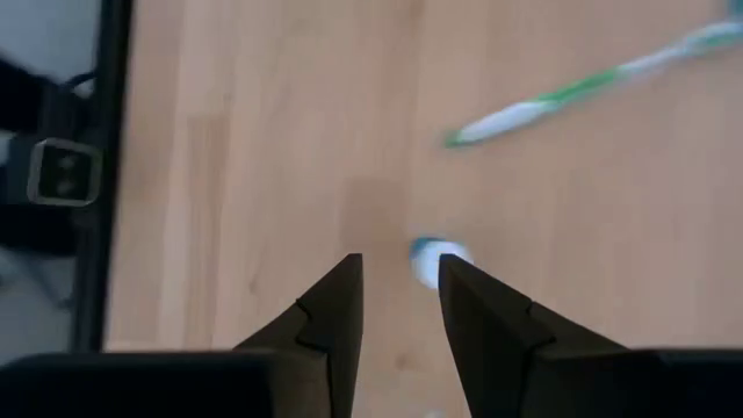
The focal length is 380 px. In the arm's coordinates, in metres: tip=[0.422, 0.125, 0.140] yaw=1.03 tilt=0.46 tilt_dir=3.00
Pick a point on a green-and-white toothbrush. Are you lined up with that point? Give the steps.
Green-and-white toothbrush: pixel (581, 84)
Where the gripper would land: (427, 246)
Error right in the picture ≈ 0.098 m
Error up in the picture ≈ 0.105 m
Picture right, in the arm's axes = (cos(yaw), sin(yaw)) = (cos(1.03), sin(1.03)) = (0.515, 0.857)
Picture up, in the arm's axes = (-sin(yaw), cos(yaw)) = (-0.857, 0.515)
Move = error right × picture right + error up × picture up = 0.098 × (0.515, 0.857) + 0.105 × (-0.857, 0.515) = (-0.040, 0.138) m
Goal = tip + move = (0.422, 0.125) + (-0.040, 0.138) = (0.382, 0.263) m
Length of the move = √((-0.040)² + 0.138²) = 0.144 m
Lined up (within 0.02 m)? 0.144 ≥ 0.02, so no
